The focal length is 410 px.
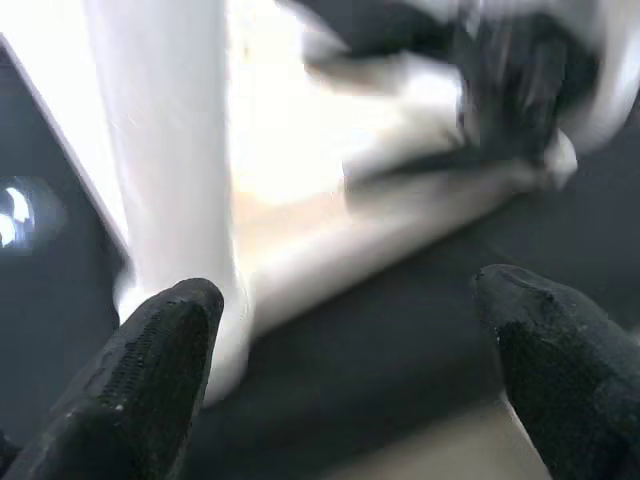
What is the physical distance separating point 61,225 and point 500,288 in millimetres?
289

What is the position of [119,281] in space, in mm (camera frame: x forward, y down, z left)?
(244, 26, 124)

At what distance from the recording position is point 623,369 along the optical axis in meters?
0.060

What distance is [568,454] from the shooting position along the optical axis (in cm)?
6.5

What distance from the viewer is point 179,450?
7.3 centimetres

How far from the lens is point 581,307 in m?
0.072

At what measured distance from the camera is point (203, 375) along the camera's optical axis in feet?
0.296

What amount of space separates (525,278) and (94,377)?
82 millimetres

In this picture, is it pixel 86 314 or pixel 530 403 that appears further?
pixel 86 314

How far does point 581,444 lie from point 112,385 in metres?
0.072

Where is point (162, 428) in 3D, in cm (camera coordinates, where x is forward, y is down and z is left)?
(6.7, 3.2, 2.7)

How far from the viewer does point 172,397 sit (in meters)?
0.071

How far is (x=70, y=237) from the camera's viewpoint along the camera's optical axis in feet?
0.885

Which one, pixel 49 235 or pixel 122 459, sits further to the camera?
pixel 49 235

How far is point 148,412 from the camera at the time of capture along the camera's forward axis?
6.3 centimetres

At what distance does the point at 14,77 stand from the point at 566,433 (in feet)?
1.633

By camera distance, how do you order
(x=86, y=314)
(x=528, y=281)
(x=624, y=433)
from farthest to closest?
(x=86, y=314) > (x=528, y=281) > (x=624, y=433)

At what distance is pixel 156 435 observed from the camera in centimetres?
6.5

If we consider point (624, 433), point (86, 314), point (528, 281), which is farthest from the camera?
point (86, 314)

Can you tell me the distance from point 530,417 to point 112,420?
0.070 m

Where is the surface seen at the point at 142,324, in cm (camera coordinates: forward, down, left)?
(7.3, 1.6, 3.3)

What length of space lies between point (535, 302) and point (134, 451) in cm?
7.3
